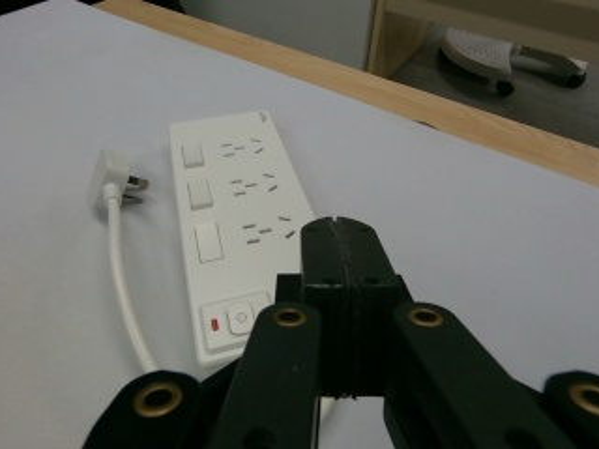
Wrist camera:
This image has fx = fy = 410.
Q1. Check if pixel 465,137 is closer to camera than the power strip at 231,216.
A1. No.

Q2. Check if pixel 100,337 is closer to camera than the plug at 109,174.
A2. Yes.

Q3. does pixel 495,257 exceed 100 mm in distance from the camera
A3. Yes.

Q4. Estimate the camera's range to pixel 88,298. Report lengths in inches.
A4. 9.7 in.

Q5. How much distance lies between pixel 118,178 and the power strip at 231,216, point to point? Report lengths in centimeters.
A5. 8.4 cm.

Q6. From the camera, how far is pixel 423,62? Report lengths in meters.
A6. 1.829 m.

